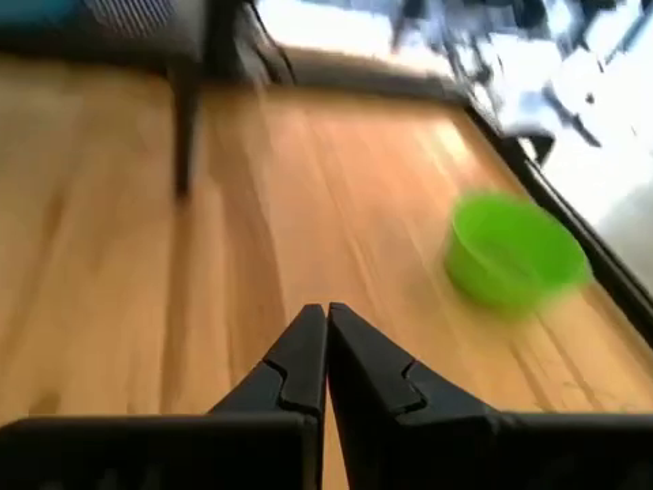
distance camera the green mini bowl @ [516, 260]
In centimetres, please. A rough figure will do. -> The green mini bowl @ [516, 260] sits about 42 centimetres away.
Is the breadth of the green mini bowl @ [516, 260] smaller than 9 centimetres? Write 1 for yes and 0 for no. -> 0
